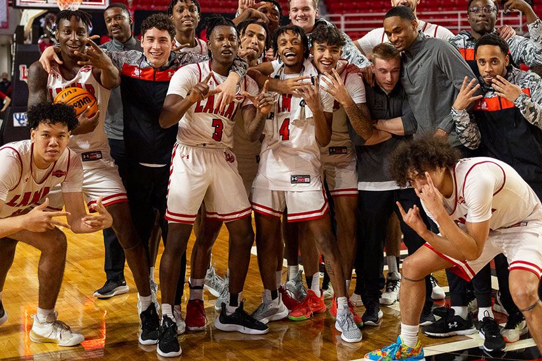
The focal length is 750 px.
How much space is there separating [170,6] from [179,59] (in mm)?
648

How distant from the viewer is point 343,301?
4695mm

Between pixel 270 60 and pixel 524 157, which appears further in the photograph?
pixel 270 60

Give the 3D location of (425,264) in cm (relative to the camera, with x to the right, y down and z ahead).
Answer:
(83, 45, 399)

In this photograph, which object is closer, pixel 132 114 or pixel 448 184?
pixel 448 184

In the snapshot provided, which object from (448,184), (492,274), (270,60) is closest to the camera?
(448,184)

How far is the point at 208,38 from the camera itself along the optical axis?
4.76 metres

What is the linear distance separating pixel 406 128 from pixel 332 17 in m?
18.1

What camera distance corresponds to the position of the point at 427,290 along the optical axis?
5.15 metres

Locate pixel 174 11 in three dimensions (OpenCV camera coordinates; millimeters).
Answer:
(-697, -1227, 5403)

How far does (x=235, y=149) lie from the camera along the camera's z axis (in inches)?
208

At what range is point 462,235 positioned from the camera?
144 inches

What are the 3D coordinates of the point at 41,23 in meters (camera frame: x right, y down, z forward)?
(-5.08, -3.49, 16.60)

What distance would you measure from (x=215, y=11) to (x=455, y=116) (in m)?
17.0

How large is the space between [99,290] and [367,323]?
215 centimetres

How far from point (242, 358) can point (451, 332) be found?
134cm

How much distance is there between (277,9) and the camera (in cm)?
605

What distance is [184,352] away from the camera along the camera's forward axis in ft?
14.6

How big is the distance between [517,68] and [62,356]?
3.23 m

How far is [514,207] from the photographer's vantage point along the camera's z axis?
3802 millimetres

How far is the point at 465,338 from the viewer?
182 inches

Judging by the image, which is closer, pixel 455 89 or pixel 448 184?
pixel 448 184

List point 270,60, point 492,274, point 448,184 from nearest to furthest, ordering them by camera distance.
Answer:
point 448,184
point 270,60
point 492,274
